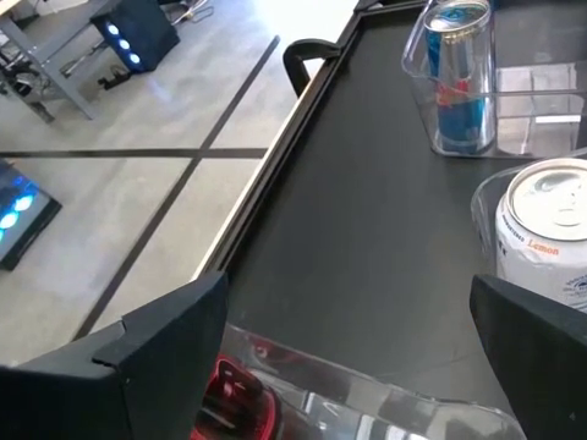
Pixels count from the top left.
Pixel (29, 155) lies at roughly 3.15 meters from the camera.
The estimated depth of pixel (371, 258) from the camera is 0.37 meters.
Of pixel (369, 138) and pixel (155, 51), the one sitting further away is pixel (155, 51).
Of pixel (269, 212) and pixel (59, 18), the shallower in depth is pixel (269, 212).
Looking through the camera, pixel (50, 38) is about 2.88 meters away.
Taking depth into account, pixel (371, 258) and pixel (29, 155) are 3.51 meters apart.
